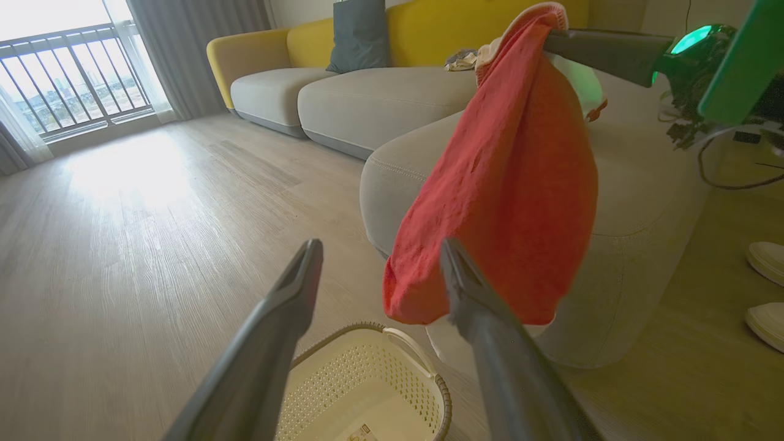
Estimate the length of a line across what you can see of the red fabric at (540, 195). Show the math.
Actual size ~ 12.6 cm
Edge pixels: (446, 149), (593, 221)
Size in pixels = sqrt((593 - 446)**2 + (221 - 149)**2) = 164 px
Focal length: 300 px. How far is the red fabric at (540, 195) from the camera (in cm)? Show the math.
Depth = focal length * actual size / size in pixels = 300 * 12.6 / 164 = 23.0 cm
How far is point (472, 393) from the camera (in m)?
0.533
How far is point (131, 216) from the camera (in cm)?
132.6
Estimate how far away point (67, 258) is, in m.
1.095
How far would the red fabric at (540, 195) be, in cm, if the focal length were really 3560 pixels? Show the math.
Depth = focal length * actual size / size in pixels = 3560 * 12.6 / 164 = 273.5 cm
